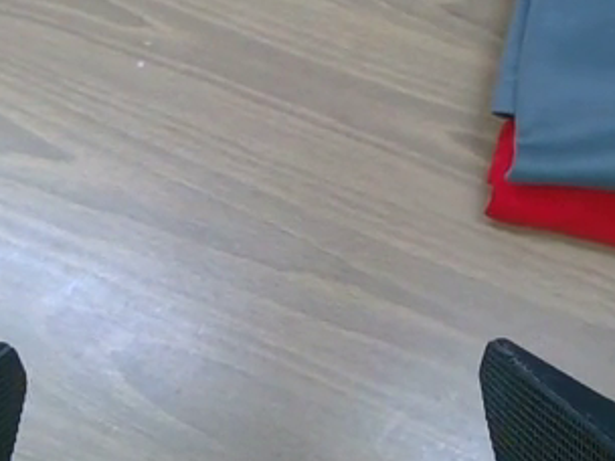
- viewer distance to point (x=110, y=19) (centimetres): 36.6
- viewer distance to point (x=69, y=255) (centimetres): 32.9
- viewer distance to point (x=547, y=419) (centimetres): 11.5
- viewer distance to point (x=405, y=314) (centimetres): 31.7
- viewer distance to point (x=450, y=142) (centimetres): 34.1
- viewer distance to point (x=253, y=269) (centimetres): 32.5
